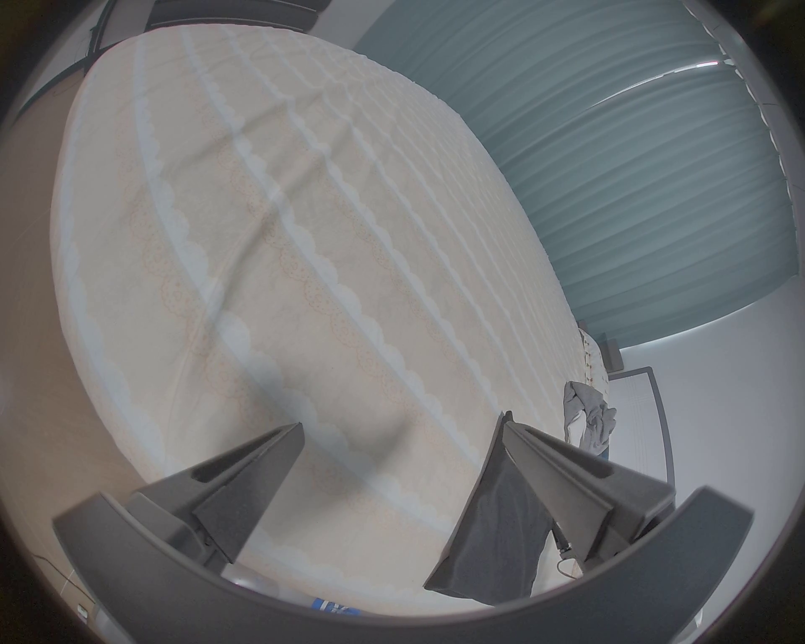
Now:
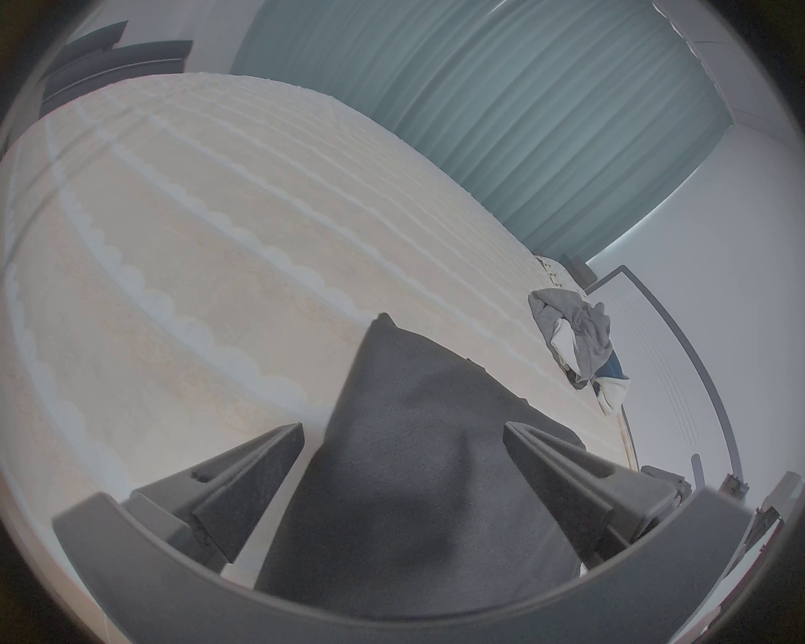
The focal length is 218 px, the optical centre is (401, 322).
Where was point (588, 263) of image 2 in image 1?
[621, 350]
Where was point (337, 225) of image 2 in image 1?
[494, 335]
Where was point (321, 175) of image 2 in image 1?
[484, 270]
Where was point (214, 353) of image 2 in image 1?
[456, 436]
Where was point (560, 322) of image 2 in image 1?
[580, 413]
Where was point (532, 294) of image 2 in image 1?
[569, 383]
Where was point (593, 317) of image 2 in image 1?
[604, 417]
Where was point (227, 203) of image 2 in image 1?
[449, 311]
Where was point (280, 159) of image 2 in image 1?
[463, 247]
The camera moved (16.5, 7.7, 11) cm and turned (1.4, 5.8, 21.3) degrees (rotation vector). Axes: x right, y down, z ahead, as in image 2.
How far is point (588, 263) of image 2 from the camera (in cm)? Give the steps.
Match in image 1: (621, 350)
Lens distortion: too large to triangulate
Depth ≈ 132.4 cm
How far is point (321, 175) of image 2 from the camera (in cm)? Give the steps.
Match in image 1: (484, 270)
Lens distortion: too large to triangulate
Depth ≈ 23.8 cm
